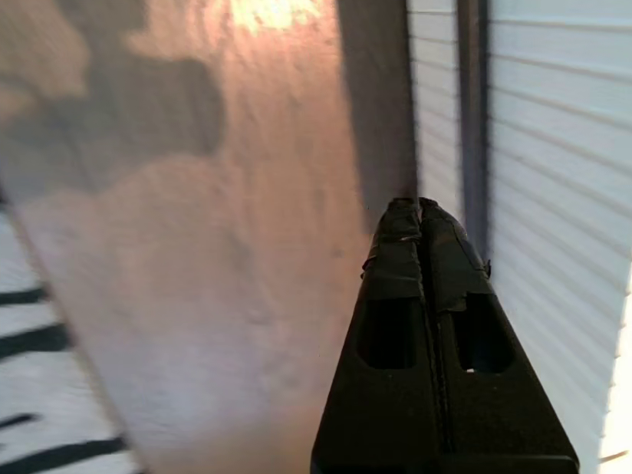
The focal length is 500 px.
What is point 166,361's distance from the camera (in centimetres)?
69.6

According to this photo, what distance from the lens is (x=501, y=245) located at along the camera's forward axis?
373mm

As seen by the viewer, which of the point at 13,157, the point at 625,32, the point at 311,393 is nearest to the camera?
the point at 625,32

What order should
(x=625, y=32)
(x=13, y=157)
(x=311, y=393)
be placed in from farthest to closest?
1. (x=311, y=393)
2. (x=13, y=157)
3. (x=625, y=32)

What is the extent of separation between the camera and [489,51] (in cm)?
32.8

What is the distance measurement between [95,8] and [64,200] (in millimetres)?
208

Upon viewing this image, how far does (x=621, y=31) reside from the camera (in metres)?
0.215

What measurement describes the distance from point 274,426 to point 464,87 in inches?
24.46

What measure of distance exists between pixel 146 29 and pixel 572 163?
45.0 centimetres

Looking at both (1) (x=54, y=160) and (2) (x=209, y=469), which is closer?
(1) (x=54, y=160)

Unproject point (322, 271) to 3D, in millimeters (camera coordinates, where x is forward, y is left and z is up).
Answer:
(685, -11, -47)

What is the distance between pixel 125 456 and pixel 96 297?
26.2 cm

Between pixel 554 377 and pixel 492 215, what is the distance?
0.129 m

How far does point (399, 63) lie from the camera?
23.29 inches

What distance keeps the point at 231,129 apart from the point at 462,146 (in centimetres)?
30.6

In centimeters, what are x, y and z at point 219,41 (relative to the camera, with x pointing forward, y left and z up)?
(55.1, 10.2, 21.1)

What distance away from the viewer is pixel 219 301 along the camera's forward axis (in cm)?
67.6

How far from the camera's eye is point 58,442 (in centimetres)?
70.6

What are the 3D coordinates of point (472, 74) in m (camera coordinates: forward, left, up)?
(0.332, -0.108, 0.112)

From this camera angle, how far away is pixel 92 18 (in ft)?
1.721

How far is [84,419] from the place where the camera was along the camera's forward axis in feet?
2.285

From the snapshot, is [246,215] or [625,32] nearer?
[625,32]
